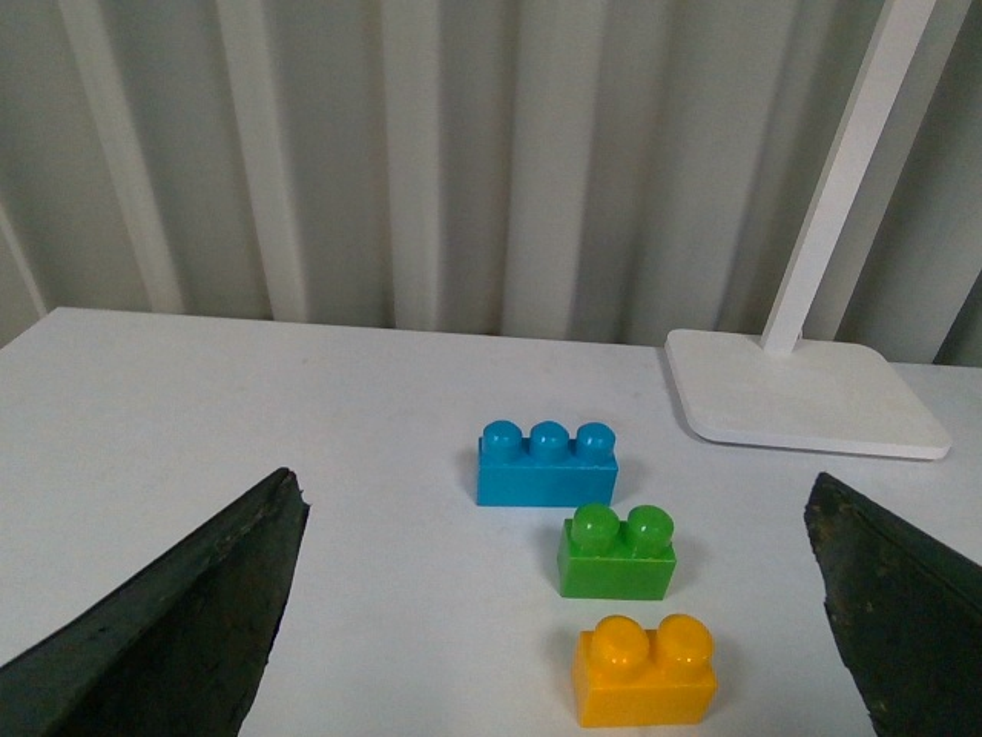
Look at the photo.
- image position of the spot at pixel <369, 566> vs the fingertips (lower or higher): Lower
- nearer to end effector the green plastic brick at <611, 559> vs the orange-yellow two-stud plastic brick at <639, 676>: The orange-yellow two-stud plastic brick
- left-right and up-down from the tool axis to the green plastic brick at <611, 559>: Right by 6.1 cm, down by 20.3 cm
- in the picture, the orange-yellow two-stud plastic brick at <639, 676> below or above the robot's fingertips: Below
